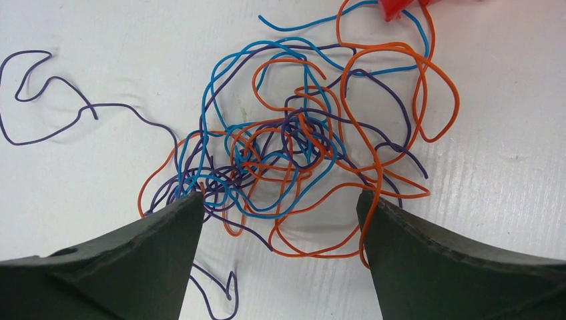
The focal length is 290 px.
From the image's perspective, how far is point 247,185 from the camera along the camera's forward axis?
19.8 cm

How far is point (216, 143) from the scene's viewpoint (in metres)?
0.207

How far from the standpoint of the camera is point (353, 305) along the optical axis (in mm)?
180

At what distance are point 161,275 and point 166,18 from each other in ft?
0.646

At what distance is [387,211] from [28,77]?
0.330 meters

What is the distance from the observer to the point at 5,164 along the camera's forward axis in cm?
27.5

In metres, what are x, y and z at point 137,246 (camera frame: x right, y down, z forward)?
(-0.042, 0.024, 0.082)

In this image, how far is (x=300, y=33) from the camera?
18.7cm

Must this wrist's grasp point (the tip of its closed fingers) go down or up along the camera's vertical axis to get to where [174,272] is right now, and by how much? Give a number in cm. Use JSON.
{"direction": "down", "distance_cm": 2.4}

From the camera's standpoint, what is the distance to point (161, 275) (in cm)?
9.7

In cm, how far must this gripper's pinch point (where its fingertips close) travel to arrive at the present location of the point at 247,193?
5.6

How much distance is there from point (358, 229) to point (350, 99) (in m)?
0.081

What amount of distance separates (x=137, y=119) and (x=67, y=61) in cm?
9.3

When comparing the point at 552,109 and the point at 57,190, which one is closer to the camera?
the point at 552,109

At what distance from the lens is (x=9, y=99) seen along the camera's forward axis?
27.2 cm

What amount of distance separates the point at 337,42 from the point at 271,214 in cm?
11.8

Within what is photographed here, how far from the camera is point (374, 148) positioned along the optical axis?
171mm

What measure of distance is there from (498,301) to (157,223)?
0.313 ft

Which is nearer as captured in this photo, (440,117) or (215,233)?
(440,117)

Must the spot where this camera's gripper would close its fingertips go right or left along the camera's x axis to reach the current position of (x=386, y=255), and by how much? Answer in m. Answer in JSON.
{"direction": "right", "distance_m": 0.041}

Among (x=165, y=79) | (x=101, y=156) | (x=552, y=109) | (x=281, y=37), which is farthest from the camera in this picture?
(x=101, y=156)

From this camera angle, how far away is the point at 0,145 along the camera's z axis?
0.907ft

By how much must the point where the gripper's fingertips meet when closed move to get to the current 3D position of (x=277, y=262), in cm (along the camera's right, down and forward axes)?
(-0.3, 5.0, 4.6)

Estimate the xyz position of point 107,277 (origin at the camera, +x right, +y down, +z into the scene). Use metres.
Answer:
(-0.042, 0.027, 0.068)

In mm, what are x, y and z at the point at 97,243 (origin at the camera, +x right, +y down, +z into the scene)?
(-53, 23, 82)

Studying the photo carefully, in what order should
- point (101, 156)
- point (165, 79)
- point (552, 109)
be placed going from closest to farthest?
1. point (552, 109)
2. point (165, 79)
3. point (101, 156)
